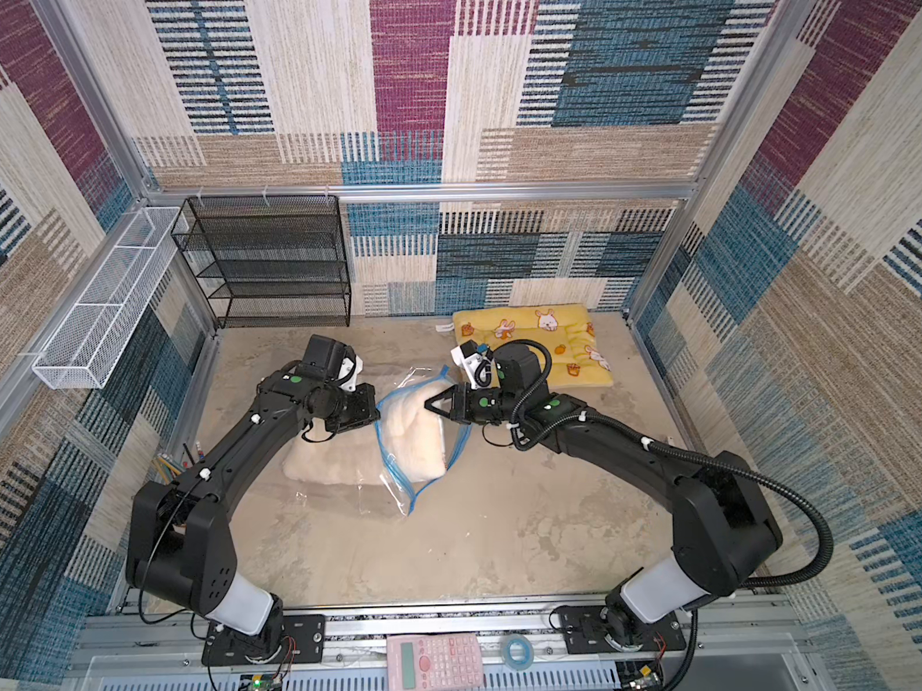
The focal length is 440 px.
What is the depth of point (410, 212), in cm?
102.1
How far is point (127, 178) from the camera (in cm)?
89.8
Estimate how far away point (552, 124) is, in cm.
86.5
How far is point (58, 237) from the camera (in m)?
0.725
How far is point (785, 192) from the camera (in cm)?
75.4
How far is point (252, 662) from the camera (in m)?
0.726
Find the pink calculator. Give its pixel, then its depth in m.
(416, 664), 0.715 m
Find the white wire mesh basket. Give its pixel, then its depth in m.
(87, 346), 0.719 m
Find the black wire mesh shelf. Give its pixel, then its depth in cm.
(261, 261), 110.8 cm
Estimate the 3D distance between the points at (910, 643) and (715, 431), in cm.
42.3
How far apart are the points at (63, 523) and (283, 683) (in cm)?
44.9
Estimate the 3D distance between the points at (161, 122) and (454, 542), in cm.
98.4
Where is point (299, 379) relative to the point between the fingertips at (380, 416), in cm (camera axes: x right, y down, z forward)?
-10.1, -8.1, -22.5
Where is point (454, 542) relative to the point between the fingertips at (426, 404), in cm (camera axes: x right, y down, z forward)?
5.6, 27.1, 3.0
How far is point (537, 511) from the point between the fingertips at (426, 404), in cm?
32.4
